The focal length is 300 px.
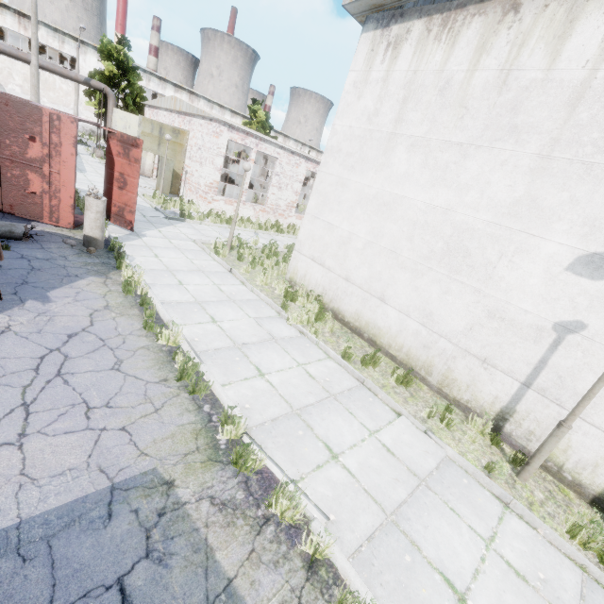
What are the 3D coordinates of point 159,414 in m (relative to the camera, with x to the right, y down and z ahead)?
(-2.02, 1.59, 4.26)

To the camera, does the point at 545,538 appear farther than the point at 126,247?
No

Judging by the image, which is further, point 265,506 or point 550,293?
point 550,293

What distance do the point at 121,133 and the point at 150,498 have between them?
10.8m

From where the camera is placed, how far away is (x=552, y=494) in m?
5.31

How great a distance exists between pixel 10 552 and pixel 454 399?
741 cm

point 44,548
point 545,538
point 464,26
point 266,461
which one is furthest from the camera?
point 464,26

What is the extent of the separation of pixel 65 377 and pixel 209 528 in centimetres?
297

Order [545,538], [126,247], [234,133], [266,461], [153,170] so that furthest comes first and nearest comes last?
[153,170] → [234,133] → [126,247] → [545,538] → [266,461]

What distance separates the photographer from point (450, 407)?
6.56m

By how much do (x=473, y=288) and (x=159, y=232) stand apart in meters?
11.0

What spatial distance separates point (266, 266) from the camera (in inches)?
472

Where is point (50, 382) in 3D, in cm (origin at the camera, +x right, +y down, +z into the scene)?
(-348, 112, 418)

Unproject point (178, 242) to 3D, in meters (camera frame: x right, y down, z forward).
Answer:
(-4.70, -2.29, 11.52)

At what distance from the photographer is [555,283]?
559 centimetres

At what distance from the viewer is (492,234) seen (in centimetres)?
629

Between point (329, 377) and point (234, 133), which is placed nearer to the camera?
point (329, 377)

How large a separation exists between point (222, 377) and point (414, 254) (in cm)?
534

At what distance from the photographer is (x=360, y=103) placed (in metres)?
8.41

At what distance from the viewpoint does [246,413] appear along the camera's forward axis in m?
4.78

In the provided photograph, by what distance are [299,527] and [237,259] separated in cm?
953

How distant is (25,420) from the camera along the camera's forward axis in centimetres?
360

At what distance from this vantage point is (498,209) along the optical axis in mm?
6184
